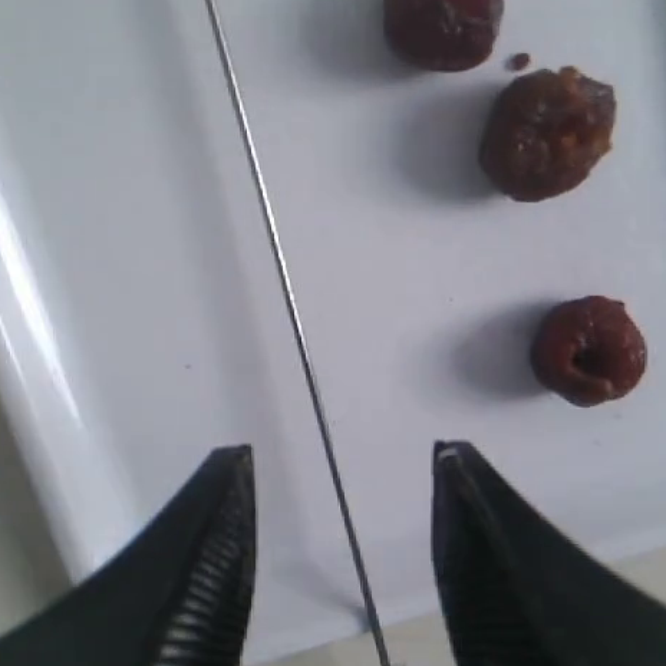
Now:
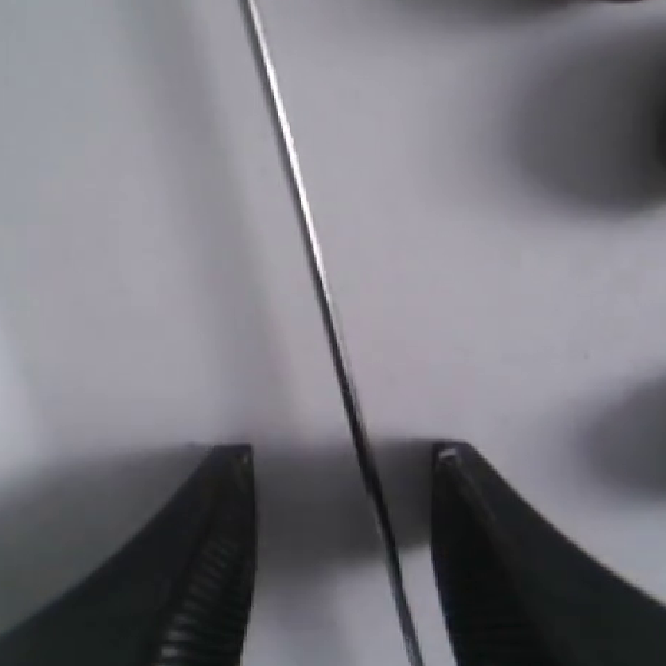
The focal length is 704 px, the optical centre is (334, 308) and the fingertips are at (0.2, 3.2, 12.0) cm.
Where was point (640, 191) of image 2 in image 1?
[473, 189]
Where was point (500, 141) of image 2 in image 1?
[386, 160]
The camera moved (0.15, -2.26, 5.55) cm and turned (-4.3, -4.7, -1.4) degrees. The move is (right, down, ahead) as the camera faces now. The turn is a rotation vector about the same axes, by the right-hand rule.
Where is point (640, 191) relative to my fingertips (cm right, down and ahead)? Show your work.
Same point in image 1: (473, 189)
Lens distortion: small
With the camera's turn undone = (473, 189) rotated by (4.3, 4.7, 1.4) degrees = (541, 135)
Disparity in x = 541 − 640 = -99 px
Pixels from centre = 541 − 334 = 207 px
Depth = (focal length × move right − pixels from centre × move ahead) / disparity = (704 × 0.15 − 207 × 5.55) / (-99) = (105.6 − 1148.85) / (-99) = -1043.25 / (-99) = 10.5 cm
Right of the camera = (x − centre x) × depth / focal length = (640 − 334) × 10.5 / 704 = 4.6 cm
Down from the camera = (y − centre y) × depth / focal length = (191 − 308) × 10.5 / 704 = -1.7 cm
Offset = (right, down, depth) − fingertips = (4.6, -1.7, 10.5) − (0.2, 3.2, 12.0) = (4.4, -4.9, -1.5) cm
If I closed now, would that point be between the fingertips? no
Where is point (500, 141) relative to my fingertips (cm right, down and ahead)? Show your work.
Same point in image 1: (386, 160)
Lens distortion: small
With the camera's turn undone = (386, 160) rotated by (4.3, 4.7, 1.4) degrees = (451, 104)
Disparity in x = 451 − 500 = -49 px
Pixels from centre = 451 − 334 = 117 px
Depth = (focal length × move right − pixels from centre × move ahead) / disparity = (704 × 0.15 − 117 × 5.55) / (-49) = (105.6 − 649.35) / (-49) = -543.75 / (-49) = 11.1 cm
Right of the camera = (x − centre x) × depth / focal length = (500 − 334) × 11.1 / 704 = 2.6 cm
Down from the camera = (y − centre y) × depth / focal length = (141 − 308) × 11.1 / 704 = -2.6 cm
Offset = (right, down, depth) − fingertips = (2.6, -2.6, 11.1) − (0.2, 3.2, 12.0) = (2.4, -5.8, -0.9) cm
If I closed now, would that point be between the fingertips? no
